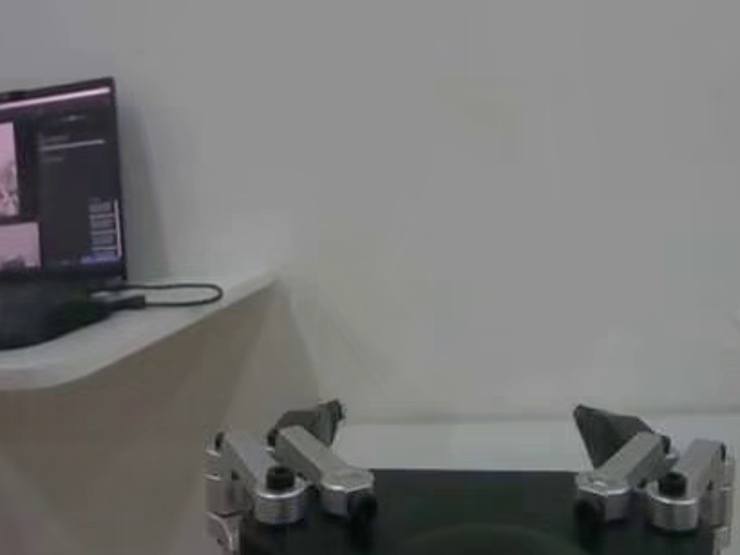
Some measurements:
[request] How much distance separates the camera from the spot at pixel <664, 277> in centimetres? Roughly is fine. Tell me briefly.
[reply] About 64 centimetres.
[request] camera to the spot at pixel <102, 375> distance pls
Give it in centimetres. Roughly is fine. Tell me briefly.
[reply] Estimated at 84 centimetres.
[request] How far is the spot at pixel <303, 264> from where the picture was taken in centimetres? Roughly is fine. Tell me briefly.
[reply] The spot at pixel <303, 264> sits about 75 centimetres away.
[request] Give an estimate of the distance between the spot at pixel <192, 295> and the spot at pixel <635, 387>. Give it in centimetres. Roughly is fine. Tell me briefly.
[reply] Looks like 50 centimetres.
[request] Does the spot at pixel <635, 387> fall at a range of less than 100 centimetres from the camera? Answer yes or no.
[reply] yes
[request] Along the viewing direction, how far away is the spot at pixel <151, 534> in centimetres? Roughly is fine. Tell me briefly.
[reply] Around 87 centimetres.
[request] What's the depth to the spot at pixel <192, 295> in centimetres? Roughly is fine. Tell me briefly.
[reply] Approximately 62 centimetres.
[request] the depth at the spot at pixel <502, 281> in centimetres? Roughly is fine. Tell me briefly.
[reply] Estimated at 69 centimetres.
